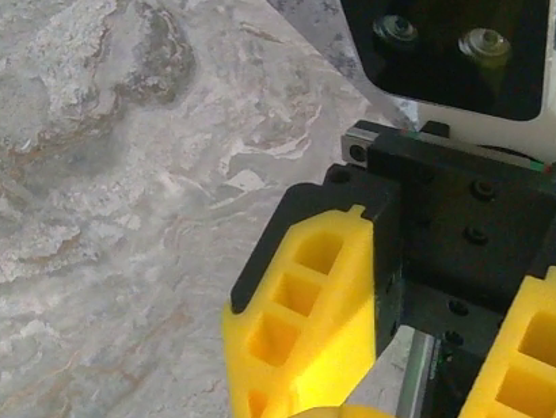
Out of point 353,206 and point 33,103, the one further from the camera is point 33,103.
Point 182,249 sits 372 mm from the camera.
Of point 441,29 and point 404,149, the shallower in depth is point 441,29.
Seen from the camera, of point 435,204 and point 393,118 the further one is point 393,118.
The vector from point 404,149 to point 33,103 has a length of 297 mm.
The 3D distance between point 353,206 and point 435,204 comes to 24 mm.
